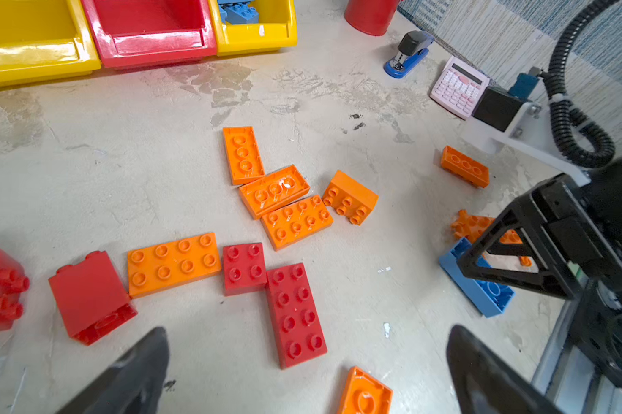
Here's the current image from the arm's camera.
Sorting the orange brick at (239, 137) and the orange lego at (172, 264) by pixel row counted from the top, largest first, which ends up first in the list: the orange lego at (172, 264) or the orange brick at (239, 137)? Format: JSON
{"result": "the orange lego"}
To push the orange lego at (172, 264) off the nearer of the photo's left and right edges, which side of it do I poke, right or left? Format: JSON
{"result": "right"}
Seen from the wrist camera, should the robot steer its gripper right or left to retreat from the orange lego at (172, 264)? Format: JSON
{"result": "right"}
